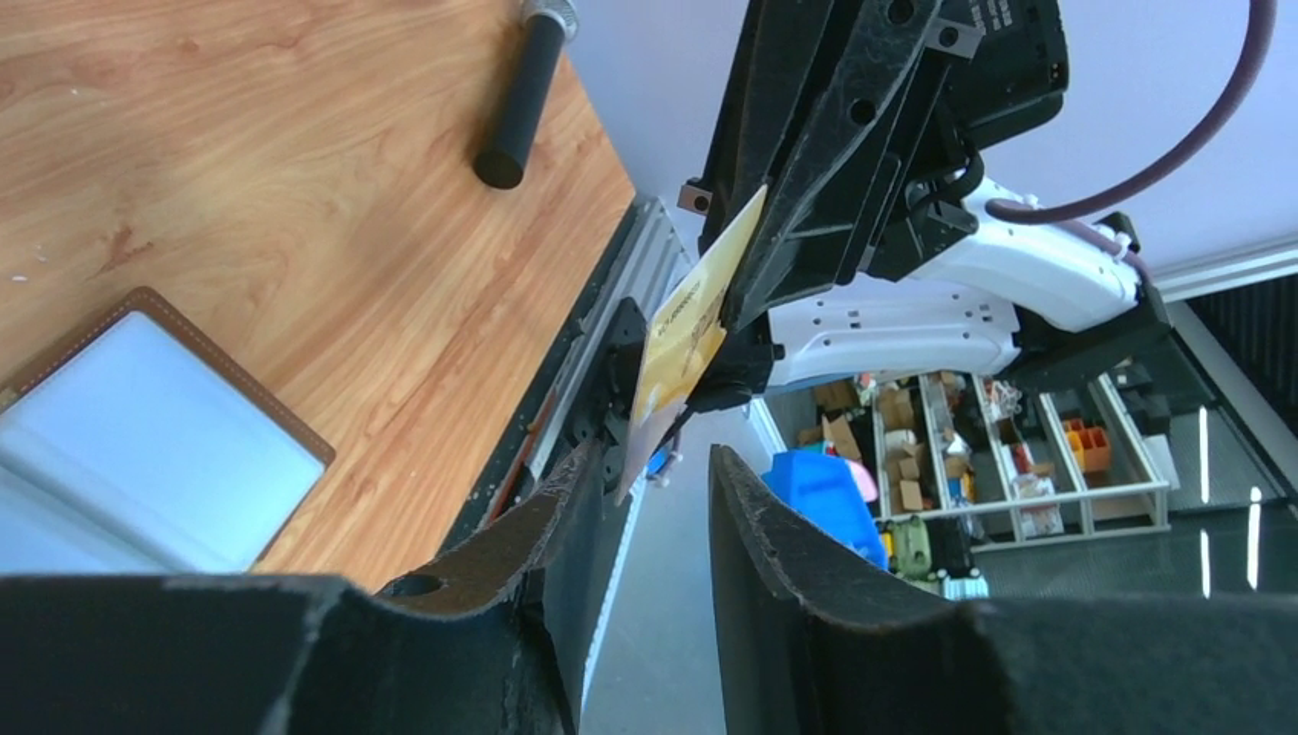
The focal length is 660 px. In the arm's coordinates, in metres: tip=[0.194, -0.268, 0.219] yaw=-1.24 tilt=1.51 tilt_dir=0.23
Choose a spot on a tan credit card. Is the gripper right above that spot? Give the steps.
Tan credit card: at (683, 343)
Going straight down, the gripper lands at: (152, 576)
Gap right in the picture ≈ -0.004 m
Gap up in the picture ≈ 0.022 m
Picture right, in the arm's axes = (cos(yaw), sin(yaw)) = (cos(-1.24), sin(-1.24)) = (0.325, -0.946)
Picture up, in the arm's axes = (-sin(yaw), cos(yaw)) = (0.946, 0.325)
Move = gap right × picture right + gap up × picture up = -0.004 × (0.325, -0.946) + 0.022 × (0.946, 0.325) = (0.020, 0.011) m
Target = tip + move = (0.194, -0.268) + (0.020, 0.011) = (0.214, -0.257) m
Length of the move = √(0.020² + 0.011²) = 0.023 m
Lined up (within 0.02 m)? 0.023 ≥ 0.02, so no
